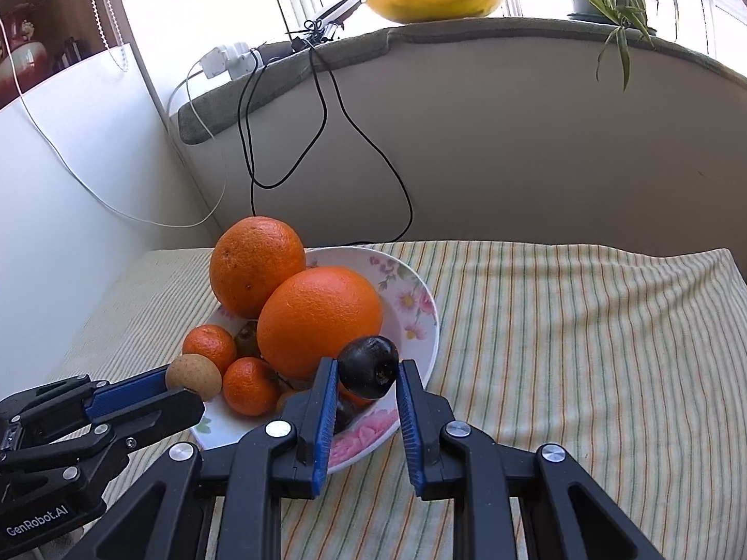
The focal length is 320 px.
With pixel columns counted from the left edge, is the centre column minus the striped cloth seen at (624,333)'s column negative or positive? Answer in JSON.
Answer:
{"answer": "negative"}
If this photo were flipped vertically, which side would the striped cloth seen at (624,333) be on, right or left? Answer in JSON.
Answer:
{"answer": "right"}
